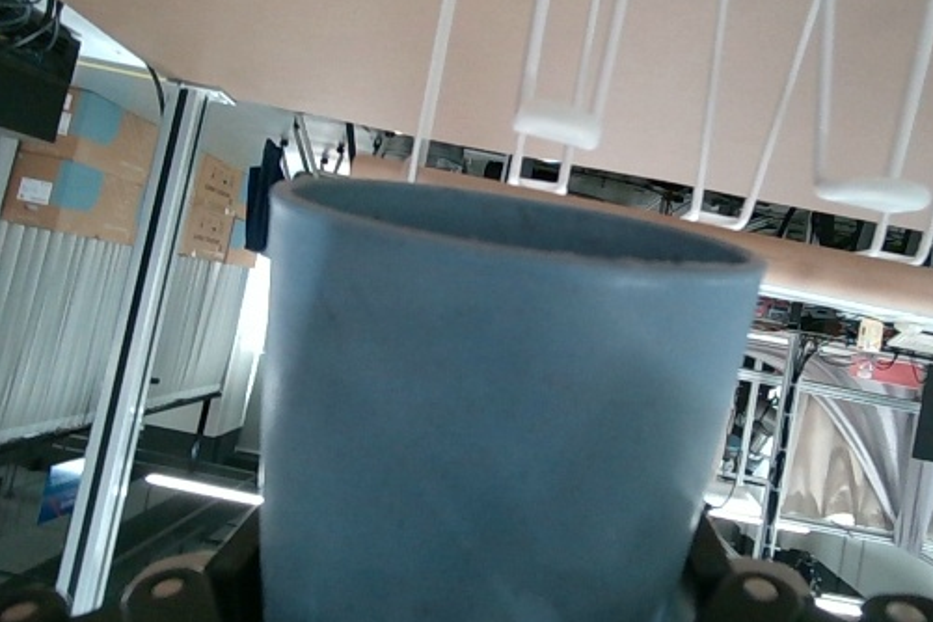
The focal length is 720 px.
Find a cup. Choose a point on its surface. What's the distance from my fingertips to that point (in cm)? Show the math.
Where the fingertips would meet: at (482, 530), depth ≈ 16.4 cm
Cup: at (505, 438), depth ≈ 8.3 cm
Ahead = object depth - fingertip depth = 8.3 - 16.4 = -8.1 cm
Right of the fingertips ≈ 0.8 cm
Down from the fingertips ≈ -4.1 cm
Straight-line distance = sqrt(ahead^2 + right^2 + down^2) = sqrt((-8.1)^2 + 0.8^2 + (-4.1)^2) = 9.1 cm
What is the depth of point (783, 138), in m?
0.640
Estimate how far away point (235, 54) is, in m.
0.705
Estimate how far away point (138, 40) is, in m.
0.719
